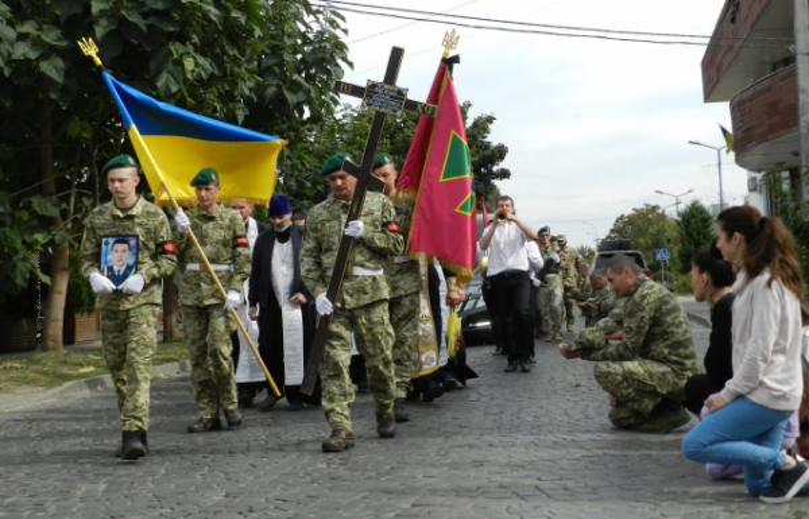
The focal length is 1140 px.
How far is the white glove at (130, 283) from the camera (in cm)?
741.8
